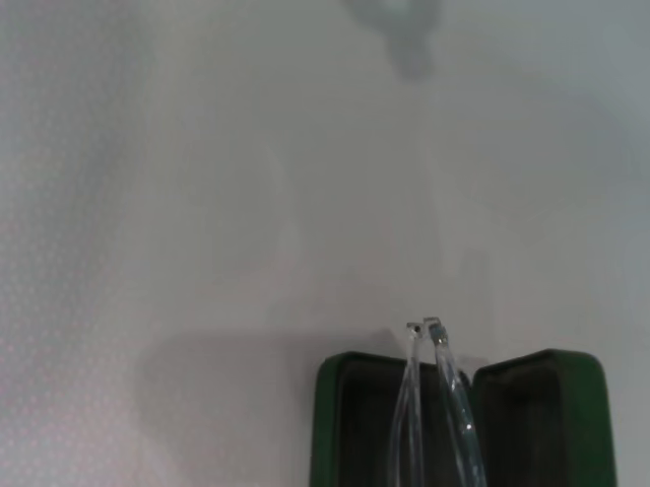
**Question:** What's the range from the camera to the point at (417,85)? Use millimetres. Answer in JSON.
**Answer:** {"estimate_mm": 307}

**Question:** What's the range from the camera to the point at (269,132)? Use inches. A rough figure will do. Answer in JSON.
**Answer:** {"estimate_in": 10}

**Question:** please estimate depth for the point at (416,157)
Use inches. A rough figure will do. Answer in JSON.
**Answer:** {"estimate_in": 11}

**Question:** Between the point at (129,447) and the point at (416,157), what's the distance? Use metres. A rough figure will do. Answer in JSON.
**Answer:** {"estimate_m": 0.18}

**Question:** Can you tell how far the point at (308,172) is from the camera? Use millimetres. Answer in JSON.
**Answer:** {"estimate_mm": 251}

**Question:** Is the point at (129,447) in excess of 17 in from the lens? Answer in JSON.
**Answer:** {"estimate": false}

